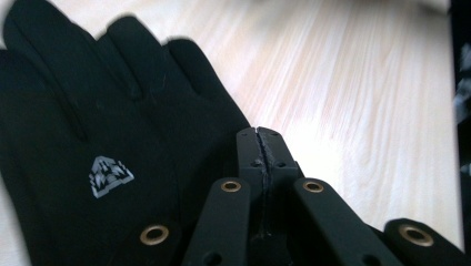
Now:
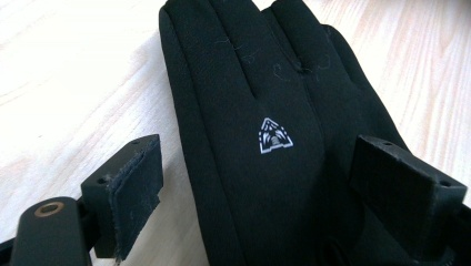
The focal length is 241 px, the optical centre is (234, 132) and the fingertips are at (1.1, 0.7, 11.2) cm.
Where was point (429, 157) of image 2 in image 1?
[373, 168]
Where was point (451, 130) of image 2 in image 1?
[392, 137]
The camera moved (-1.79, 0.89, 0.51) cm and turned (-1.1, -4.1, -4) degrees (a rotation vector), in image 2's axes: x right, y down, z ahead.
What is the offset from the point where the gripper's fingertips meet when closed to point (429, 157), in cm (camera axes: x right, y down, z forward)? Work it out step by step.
Match in image 1: (373, 168)
Lens distortion: small
Corrected for the turn = (373, 168) rotated by (1.1, 4.1, 4) degrees = (394, 175)
Shift in x = 394 - 429 = -35 px
Pixels from centre = 394 - 234 = 160 px
Depth = (focal length * move right - pixels from centre * move ahead) / shift = (241 * (-1.79) - 160 * 0.51) / (-35) = (-431.39 - 81.6) / (-35) = -512.99 / (-35) = 14.7 cm
Right of the camera = (x - centre x) * depth / focal length = (429 - 234) * 14.7 / 241 = 11.9 cm
Down from the camera = (y - centre y) * depth / focal length = (157 - 132) * 14.7 / 241 = 1.5 cm
Offset = (right, down, depth) - fingertips = (11.9, 1.5, 14.7) - (1.1, 0.7, 11.2) = (10.8, 0.8, 3.5) cm
Between the fingers? no
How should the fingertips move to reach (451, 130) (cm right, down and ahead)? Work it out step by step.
Match in image 1: (392, 137)
Lens distortion: small
Corrected for the turn = (392, 137) rotated by (1.1, 4.1, 4) degrees = (417, 145)
Shift in x = 417 - 451 = -34 px
Pixels from centre = 417 - 234 = 183 px
Depth = (focal length * move right - pixels from centre * move ahead) / shift = (241 * (-1.79) - 183 * 0.51) / (-34) = (-431.39 - 93.33) / (-34) = -524.72 / (-34) = 15.4 cm
Right of the camera = (x - centre x) * depth / focal length = (451 - 234) * 15.4 / 241 = 13.9 cm
Down from the camera = (y - centre y) * depth / focal length = (130 - 132) * 15.4 / 241 = -0.1 cm
Offset = (right, down, depth) - fingertips = (13.9, -0.1, 15.4) - (1.1, 0.7, 11.2) = (12.8, -0.8, 4.2) cm
Between the fingers? no
